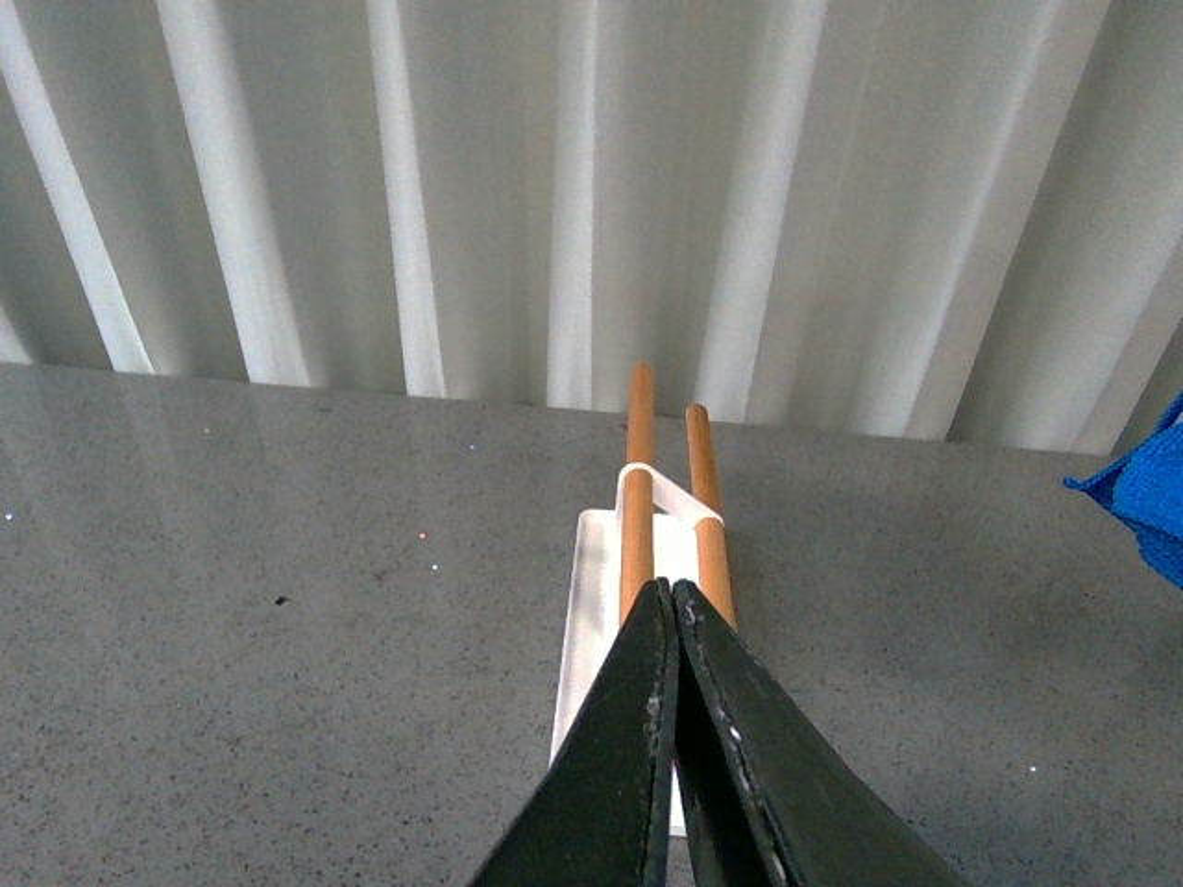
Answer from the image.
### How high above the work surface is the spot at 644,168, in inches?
Approx. 9.0 inches

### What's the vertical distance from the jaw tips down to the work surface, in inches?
Approx. 10.7 inches

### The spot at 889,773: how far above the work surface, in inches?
Approx. 0.0 inches

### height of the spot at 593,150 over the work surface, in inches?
Approx. 9.5 inches

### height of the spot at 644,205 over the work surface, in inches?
Approx. 7.8 inches

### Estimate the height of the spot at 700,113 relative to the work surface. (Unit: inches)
Approx. 10.6 inches

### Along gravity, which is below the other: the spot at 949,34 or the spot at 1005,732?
The spot at 1005,732

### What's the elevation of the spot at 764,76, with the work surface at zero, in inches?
Approx. 11.8 inches

